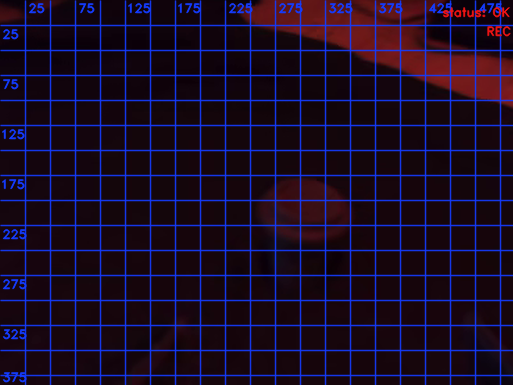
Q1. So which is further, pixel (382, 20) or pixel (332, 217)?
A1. Pixel (382, 20).

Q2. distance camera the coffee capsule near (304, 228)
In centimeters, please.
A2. 21.9 cm.

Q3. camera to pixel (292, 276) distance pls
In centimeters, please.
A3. 23.6 cm.

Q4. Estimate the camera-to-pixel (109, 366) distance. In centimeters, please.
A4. 21.0 cm.

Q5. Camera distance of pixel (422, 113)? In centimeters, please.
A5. 35.0 cm.

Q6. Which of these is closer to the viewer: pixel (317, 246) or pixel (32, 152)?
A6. Pixel (317, 246).

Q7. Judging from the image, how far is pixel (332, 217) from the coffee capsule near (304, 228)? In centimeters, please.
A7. 1.2 cm.

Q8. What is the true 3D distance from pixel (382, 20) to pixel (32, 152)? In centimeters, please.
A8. 31.0 cm.

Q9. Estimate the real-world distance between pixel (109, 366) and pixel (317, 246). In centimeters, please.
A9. 8.6 cm.

